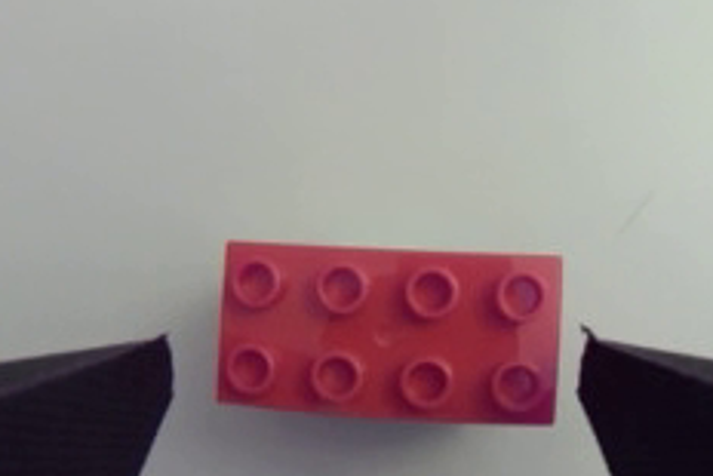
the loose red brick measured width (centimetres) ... 3.2
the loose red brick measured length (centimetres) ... 6.3
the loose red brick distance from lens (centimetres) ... 12.5
